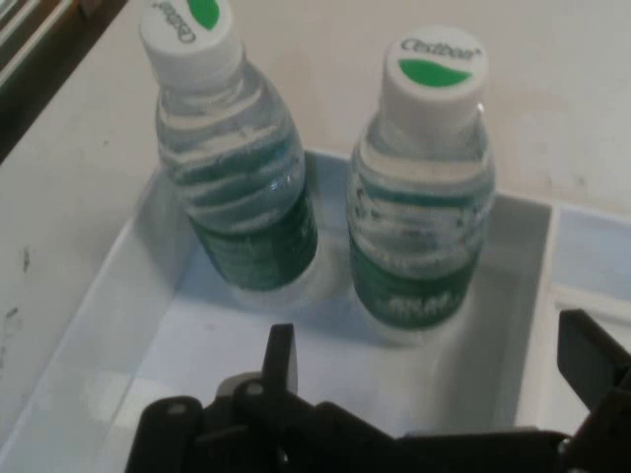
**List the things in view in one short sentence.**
There are two bottles, a white tray, a pale surface and parts of a black gripper.

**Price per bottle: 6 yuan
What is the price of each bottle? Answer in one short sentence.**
Each bottle costs 6 yuan.

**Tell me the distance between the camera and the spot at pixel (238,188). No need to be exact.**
Estimated at 244 millimetres.

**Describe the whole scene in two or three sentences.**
Two clear bottles with white caps and green labels stand in a white tray on a pale surface. Black gripper parts reach in from the bottom and right edges of the photo. Part of another white compartment or tray shows on the right.

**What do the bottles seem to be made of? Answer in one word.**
Plastic

